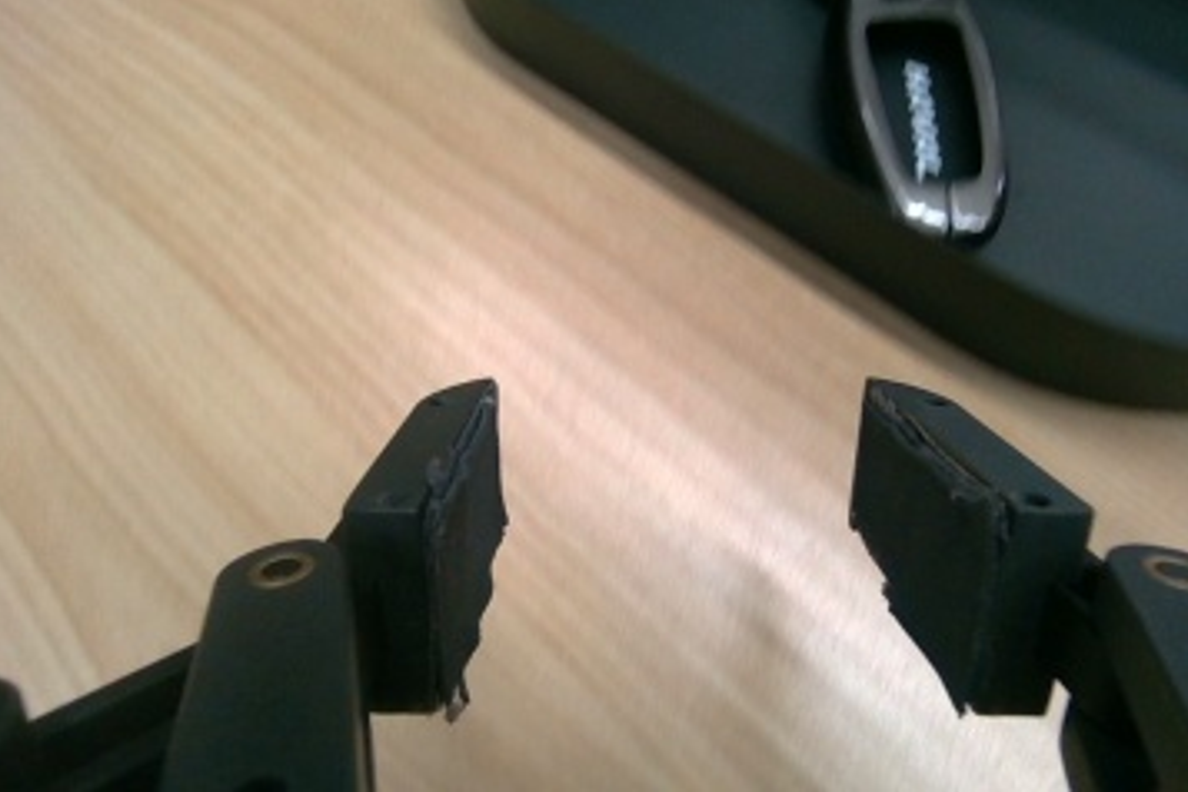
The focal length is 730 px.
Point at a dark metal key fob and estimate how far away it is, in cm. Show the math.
Location: (926, 118)
Edge pixels: (849, 126), (997, 106)
Size in the image = sqrt((997 - 849)^2 + (126 - 106)^2) = 149 px
Real size ≈ 3.8 cm
Distance from the camera = focal length * real size / size in the image = 730 * 3.8 / 149 = 18.6 cm
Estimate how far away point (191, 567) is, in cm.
15.7
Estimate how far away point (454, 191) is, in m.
0.199
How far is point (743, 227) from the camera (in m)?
0.188
